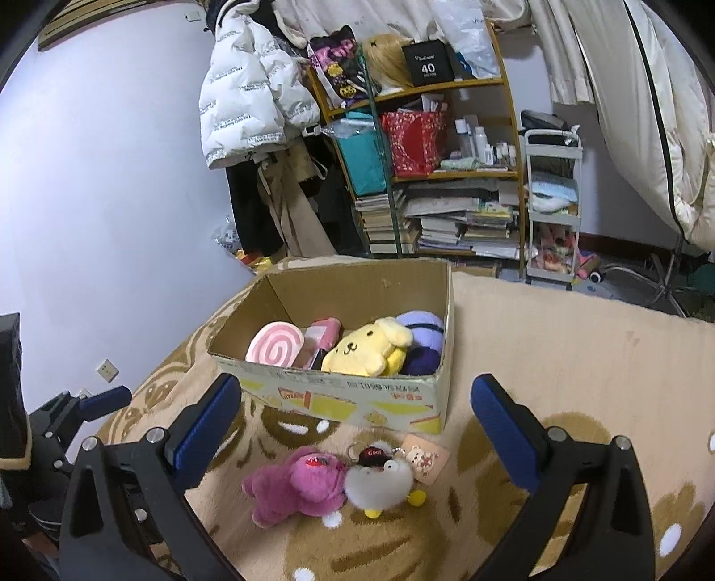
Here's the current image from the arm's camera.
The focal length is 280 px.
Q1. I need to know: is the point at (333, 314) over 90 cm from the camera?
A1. no

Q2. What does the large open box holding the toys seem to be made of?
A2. Cardboard

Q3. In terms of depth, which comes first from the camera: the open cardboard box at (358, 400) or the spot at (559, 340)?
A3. the open cardboard box

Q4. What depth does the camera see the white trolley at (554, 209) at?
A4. approx. 68.9 cm

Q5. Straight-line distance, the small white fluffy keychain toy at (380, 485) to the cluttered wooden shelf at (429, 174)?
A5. approx. 95.6 cm

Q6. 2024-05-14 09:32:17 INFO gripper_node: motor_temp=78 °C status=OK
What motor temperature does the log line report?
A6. 78 °C

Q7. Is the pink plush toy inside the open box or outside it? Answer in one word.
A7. Outside

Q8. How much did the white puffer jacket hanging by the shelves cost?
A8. The photo doesn't show what the jacket cost, so I can't tell.

